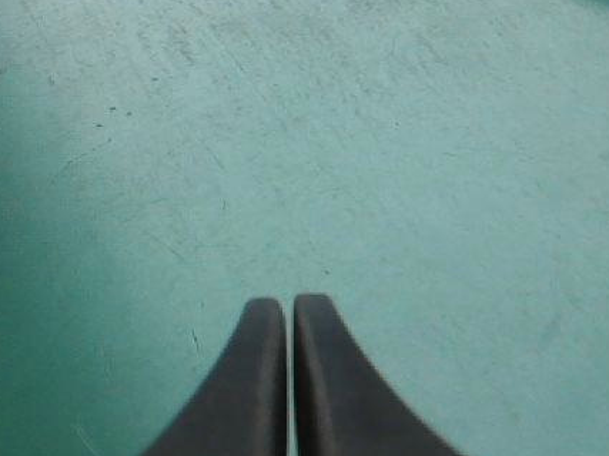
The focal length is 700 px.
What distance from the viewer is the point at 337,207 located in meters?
0.336

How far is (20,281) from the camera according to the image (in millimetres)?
321

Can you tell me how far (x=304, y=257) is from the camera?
32.1 cm

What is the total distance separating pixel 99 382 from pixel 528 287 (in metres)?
0.183

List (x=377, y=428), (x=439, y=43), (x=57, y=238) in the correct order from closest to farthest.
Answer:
(x=377, y=428)
(x=57, y=238)
(x=439, y=43)

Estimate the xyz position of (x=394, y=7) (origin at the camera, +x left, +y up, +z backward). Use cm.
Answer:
(-5.5, 13.4, -42.0)

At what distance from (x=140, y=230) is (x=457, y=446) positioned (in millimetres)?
167

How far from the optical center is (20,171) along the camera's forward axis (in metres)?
0.358

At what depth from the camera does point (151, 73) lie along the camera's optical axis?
396 mm

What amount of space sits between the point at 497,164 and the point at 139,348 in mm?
188

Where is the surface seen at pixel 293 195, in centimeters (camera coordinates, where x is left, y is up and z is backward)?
(0.6, 1.6, -34.1)

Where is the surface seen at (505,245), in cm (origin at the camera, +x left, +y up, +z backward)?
(-8.9, -0.8, -32.1)

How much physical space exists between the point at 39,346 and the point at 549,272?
0.220 m

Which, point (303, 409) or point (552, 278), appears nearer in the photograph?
point (303, 409)

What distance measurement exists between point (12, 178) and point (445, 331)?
0.225 m

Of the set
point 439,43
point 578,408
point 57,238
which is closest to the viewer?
point 578,408

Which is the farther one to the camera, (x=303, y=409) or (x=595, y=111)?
(x=595, y=111)

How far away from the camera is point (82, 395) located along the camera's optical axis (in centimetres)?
28.9

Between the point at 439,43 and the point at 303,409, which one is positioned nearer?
the point at 303,409

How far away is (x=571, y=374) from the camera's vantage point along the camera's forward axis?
11.28 inches

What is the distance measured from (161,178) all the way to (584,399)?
21.0 cm

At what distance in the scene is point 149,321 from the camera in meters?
0.306

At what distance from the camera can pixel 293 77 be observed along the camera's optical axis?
0.388 meters
